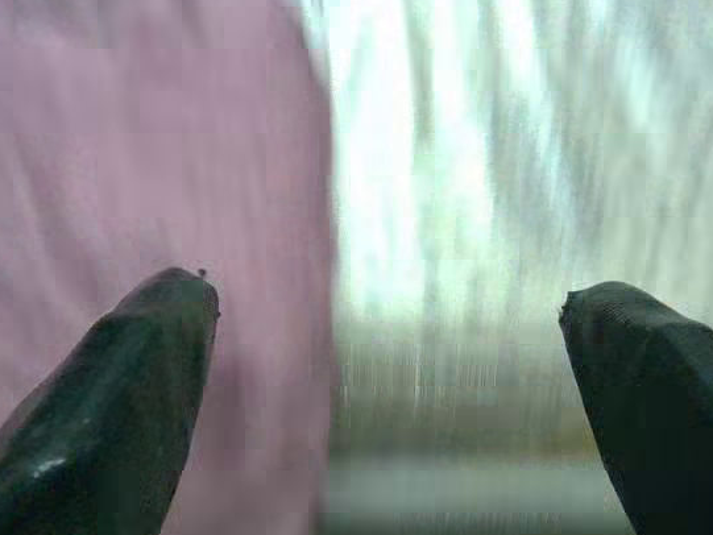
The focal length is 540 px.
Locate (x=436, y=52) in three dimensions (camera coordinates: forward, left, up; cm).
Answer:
(26.9, -4.0, 10.7)

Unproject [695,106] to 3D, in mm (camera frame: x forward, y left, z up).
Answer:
(277, -173, 82)

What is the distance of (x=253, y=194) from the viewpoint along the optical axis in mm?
201

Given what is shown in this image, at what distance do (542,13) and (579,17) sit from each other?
0.022 m

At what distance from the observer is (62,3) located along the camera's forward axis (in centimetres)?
19.4

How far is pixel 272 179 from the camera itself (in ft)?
0.679

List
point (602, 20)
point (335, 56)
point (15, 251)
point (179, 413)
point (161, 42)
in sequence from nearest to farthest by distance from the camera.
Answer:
1. point (179, 413)
2. point (15, 251)
3. point (161, 42)
4. point (335, 56)
5. point (602, 20)

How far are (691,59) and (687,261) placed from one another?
14.2 centimetres

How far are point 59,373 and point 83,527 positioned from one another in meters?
0.018

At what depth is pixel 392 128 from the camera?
0.237 metres

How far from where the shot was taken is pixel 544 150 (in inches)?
9.59

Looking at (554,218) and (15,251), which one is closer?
(15,251)

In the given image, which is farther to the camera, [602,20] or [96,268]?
[602,20]

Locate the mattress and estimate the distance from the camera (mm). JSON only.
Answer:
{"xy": [483, 162], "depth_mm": 234}

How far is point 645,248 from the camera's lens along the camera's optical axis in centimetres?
22.2

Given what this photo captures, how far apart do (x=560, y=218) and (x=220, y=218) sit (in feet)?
0.450

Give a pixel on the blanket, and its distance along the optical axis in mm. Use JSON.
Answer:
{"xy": [99, 135], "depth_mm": 193}

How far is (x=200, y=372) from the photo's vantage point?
0.300ft

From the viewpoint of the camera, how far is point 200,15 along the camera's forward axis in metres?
0.202
